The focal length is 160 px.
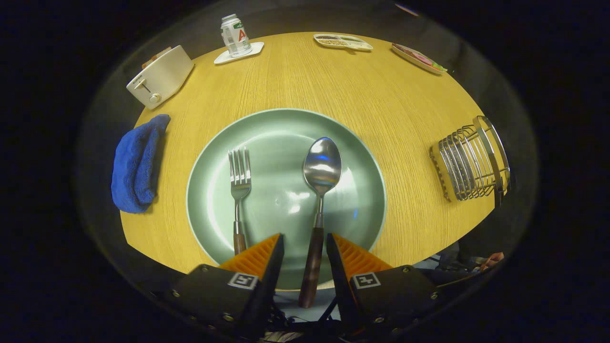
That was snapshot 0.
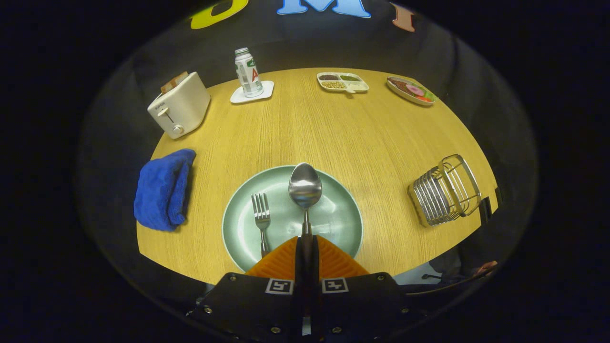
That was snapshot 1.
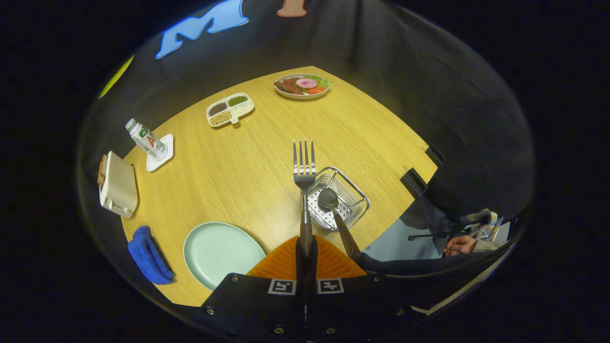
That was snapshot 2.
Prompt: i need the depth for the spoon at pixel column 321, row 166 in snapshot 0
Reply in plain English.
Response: The camera is 14.4 cm from the spoon at pixel column 321, row 166 in snapshot 0.

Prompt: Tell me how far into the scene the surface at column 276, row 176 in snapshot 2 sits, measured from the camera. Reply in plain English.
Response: Looks like 33.4 cm.

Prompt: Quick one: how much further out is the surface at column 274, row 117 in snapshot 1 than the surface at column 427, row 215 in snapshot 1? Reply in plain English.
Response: 14.5 cm.

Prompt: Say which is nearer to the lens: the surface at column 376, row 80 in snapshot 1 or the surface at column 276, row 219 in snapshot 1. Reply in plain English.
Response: It looks like the surface at column 276, row 219 in snapshot 1 is nearer.

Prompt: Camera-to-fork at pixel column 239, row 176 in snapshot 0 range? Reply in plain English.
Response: The depth is 15.0 cm.

